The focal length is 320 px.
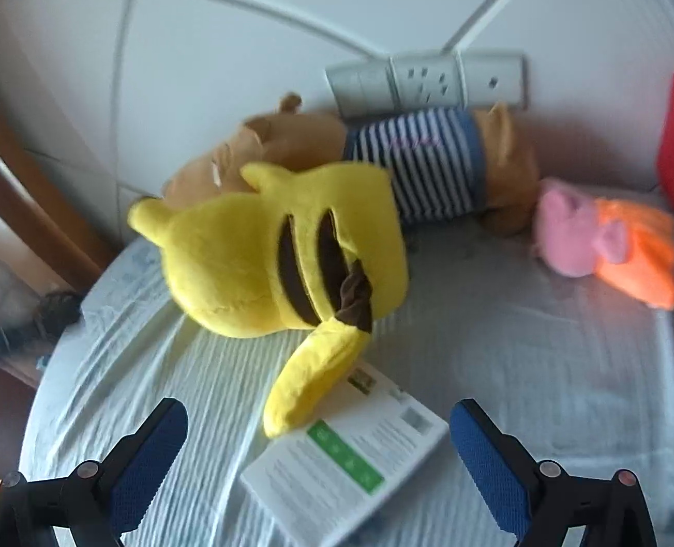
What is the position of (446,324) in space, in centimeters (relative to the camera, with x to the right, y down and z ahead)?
(10.4, 4.6, 28.5)

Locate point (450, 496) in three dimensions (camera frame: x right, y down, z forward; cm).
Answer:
(9.0, 16.6, 18.7)

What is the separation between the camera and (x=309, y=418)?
248 millimetres

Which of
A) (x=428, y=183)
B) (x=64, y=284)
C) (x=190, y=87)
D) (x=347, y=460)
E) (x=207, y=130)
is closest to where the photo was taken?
(x=347, y=460)

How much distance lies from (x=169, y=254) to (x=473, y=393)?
0.937ft

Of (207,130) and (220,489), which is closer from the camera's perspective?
(220,489)

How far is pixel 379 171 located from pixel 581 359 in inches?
9.87

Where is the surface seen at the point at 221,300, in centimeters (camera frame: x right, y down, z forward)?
(-9.3, 2.1, 24.6)

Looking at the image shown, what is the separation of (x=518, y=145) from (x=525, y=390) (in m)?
0.22

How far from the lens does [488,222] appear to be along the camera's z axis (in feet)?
1.09

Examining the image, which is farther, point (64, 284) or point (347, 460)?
point (64, 284)

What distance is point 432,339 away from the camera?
0.28m

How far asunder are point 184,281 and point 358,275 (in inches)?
5.71

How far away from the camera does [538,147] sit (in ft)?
1.20

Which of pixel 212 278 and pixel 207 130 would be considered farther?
pixel 207 130

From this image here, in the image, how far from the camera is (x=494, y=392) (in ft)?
0.76

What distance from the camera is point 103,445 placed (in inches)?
11.62

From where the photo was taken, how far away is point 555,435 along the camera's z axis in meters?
0.19

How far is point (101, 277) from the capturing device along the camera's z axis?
568 millimetres

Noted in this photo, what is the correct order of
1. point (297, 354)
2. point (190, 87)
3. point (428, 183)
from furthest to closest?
point (190, 87) > point (428, 183) > point (297, 354)

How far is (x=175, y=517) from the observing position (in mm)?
219

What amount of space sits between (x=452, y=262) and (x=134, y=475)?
0.33 m

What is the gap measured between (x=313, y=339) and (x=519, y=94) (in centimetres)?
38.9
